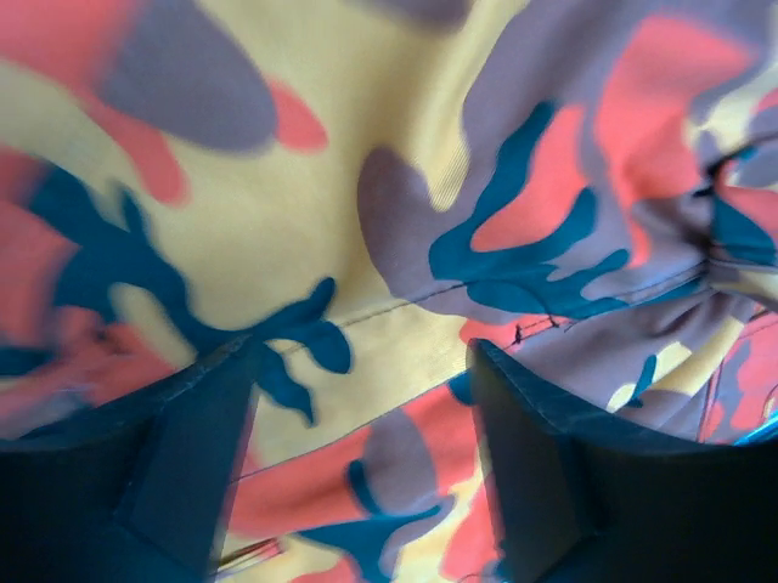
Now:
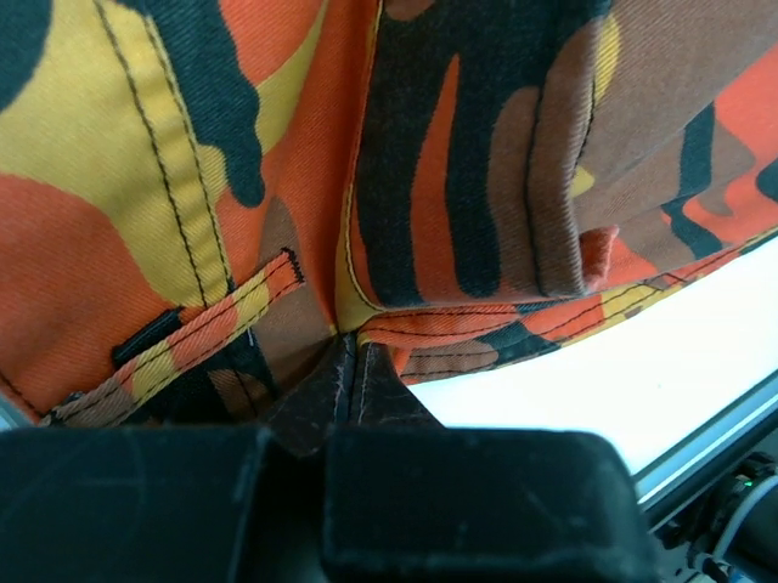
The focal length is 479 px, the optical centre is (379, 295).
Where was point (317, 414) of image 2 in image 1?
on the gripper
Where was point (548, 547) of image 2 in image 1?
on the gripper
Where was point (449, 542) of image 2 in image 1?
on the gripper
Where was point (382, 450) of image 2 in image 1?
on the gripper
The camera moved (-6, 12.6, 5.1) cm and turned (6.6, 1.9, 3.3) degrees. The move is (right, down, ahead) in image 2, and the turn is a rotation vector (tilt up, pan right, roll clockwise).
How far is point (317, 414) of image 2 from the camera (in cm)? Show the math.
Match in image 1: it moves with the camera, so can't triangulate
Depth ≈ 8.6 cm
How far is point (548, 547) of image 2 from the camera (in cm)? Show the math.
Match in image 1: it moves with the camera, so can't triangulate
Depth ≈ 2.9 cm
